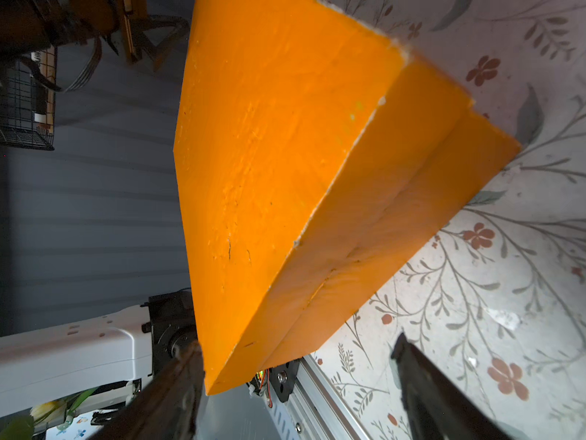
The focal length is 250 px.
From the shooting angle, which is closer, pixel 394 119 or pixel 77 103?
pixel 394 119

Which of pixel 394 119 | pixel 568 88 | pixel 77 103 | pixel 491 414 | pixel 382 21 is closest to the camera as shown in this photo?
pixel 394 119

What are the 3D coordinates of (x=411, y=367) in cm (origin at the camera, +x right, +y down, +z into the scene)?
(4.1, 4.7, 8.4)

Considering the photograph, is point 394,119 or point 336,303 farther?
point 336,303

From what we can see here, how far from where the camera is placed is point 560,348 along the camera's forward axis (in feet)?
0.387

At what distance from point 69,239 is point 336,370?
52.9cm

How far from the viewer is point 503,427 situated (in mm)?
136

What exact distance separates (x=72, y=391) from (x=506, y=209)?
405mm

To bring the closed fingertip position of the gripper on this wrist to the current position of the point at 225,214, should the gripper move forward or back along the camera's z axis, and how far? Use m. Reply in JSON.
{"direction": "forward", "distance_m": 0.070}

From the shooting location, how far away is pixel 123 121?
1.540 feet

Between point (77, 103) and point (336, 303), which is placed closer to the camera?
point (336, 303)

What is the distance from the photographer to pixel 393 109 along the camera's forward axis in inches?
2.61

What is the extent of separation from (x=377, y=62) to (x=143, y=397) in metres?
0.106

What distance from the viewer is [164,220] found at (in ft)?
1.824

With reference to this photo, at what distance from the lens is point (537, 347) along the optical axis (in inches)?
4.91

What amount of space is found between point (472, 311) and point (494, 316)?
12 millimetres

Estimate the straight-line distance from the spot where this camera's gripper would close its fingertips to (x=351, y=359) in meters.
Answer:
0.162

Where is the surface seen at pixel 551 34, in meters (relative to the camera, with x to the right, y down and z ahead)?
(0.137, -0.091, 0.123)

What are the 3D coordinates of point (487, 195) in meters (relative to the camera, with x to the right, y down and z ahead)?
(0.119, -0.014, 0.145)

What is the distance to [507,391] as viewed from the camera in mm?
135

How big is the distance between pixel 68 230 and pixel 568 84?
2.185 feet

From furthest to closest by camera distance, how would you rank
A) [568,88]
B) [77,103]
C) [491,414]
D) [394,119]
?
[77,103] → [491,414] → [568,88] → [394,119]

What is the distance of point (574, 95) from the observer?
11.5 centimetres

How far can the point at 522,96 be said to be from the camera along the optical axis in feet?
0.433

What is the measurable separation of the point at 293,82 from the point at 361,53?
0.035 meters

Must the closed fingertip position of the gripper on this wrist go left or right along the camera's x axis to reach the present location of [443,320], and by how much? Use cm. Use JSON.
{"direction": "right", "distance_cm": 9.8}

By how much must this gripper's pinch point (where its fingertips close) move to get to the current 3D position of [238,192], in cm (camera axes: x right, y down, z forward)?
(-3.6, -6.4, 5.1)
